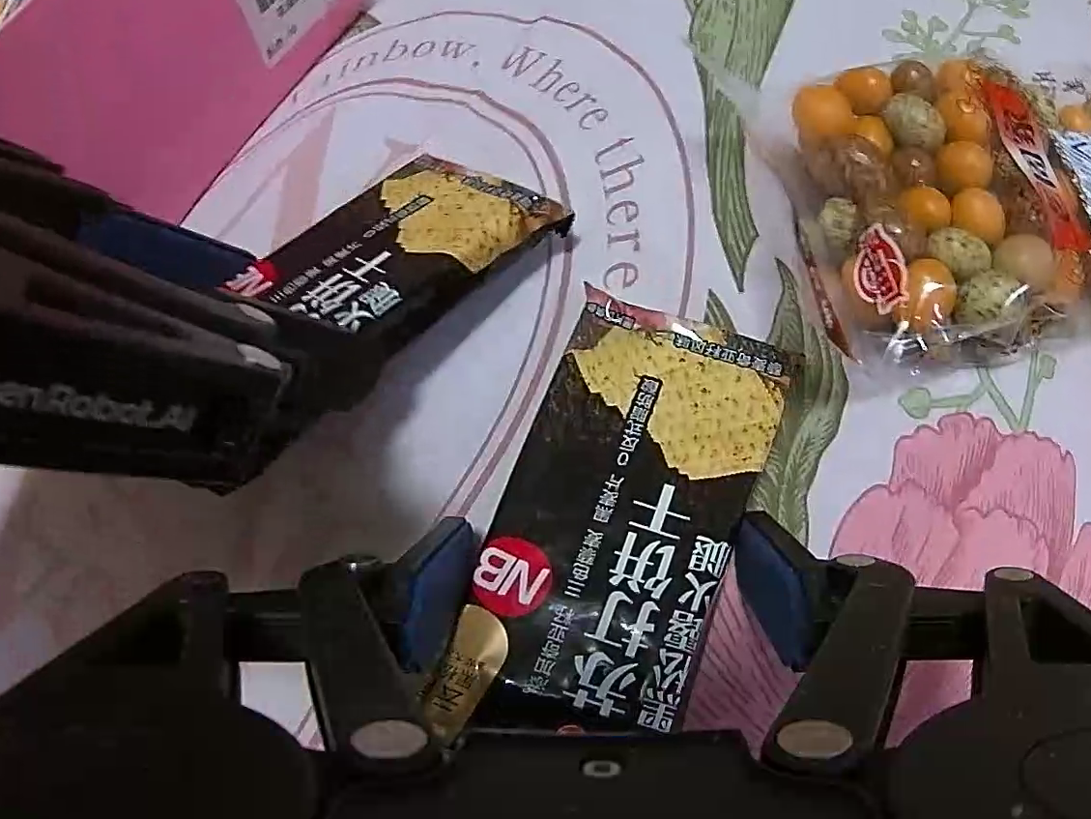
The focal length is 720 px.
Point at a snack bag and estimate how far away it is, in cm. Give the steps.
Pixel: (645, 452)
Opposite edges: (498, 505), (720, 579)
Apparent span = √((720 - 498)² + (579 - 505)²) = 234 px
Actual span ≈ 4.6 cm
Depth = focal length × actual span / apparent span = 720 × 4.6 / 234 = 14.2 cm
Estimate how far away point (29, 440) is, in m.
0.064
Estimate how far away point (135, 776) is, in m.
0.045
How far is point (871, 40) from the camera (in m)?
0.244
